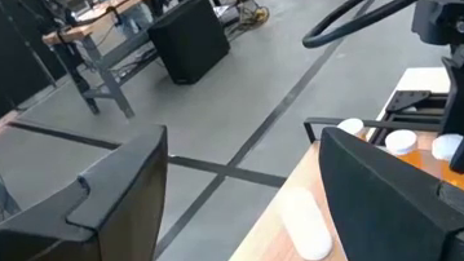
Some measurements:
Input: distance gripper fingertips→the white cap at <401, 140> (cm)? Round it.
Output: 31
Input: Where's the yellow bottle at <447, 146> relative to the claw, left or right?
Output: right
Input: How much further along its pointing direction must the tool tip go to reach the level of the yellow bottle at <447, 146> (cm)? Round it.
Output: 20
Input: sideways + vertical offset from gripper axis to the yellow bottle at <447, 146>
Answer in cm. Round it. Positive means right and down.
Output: [18, 12]
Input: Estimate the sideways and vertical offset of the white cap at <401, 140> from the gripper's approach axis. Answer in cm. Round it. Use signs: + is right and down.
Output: [16, 13]
